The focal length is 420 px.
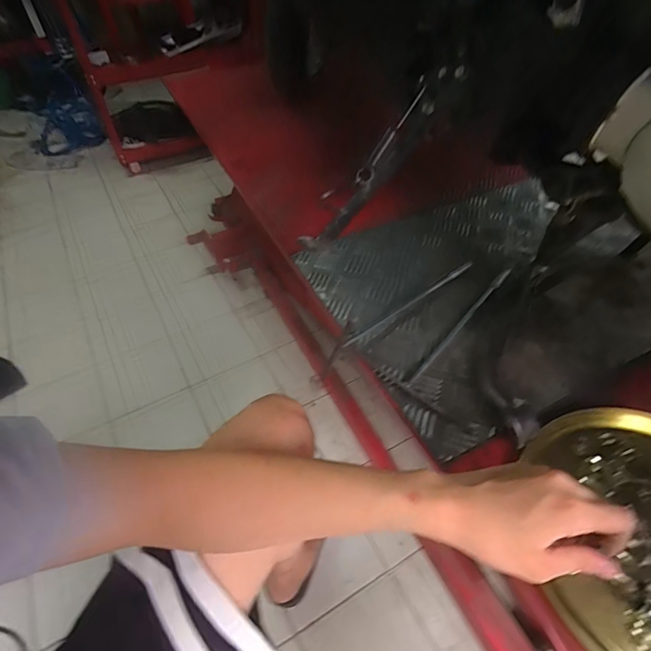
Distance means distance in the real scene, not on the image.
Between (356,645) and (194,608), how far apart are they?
1.611ft

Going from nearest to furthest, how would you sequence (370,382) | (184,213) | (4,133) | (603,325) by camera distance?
(603,325) → (370,382) → (184,213) → (4,133)

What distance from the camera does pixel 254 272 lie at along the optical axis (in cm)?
128.7

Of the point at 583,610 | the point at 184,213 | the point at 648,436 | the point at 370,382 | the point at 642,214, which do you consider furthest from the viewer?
the point at 184,213

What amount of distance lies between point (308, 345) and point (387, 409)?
0.272 meters

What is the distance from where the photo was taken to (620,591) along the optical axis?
35.9 cm

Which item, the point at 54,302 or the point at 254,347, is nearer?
the point at 254,347

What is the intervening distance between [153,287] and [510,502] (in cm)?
116.8

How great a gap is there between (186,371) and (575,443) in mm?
883

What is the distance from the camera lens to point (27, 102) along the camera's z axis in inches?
61.76

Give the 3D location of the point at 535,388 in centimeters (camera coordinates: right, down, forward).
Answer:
(25.6, 7.7, 50.7)

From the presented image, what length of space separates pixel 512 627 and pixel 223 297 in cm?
98.8

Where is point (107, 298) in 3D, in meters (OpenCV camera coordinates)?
(-0.637, -0.078, 1.217)

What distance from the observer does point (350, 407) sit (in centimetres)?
100.5

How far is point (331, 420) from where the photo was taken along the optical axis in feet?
3.244

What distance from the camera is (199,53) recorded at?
4.095 feet

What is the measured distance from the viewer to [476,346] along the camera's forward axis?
543mm

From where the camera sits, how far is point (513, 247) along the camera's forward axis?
0.683 meters

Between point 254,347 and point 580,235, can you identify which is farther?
point 254,347

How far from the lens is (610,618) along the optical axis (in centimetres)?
35.0

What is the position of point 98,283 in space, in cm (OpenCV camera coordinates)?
(-68.9, -12.9, 126.6)

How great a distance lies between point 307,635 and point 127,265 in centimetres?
111.4

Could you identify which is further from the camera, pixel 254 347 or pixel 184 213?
pixel 184 213
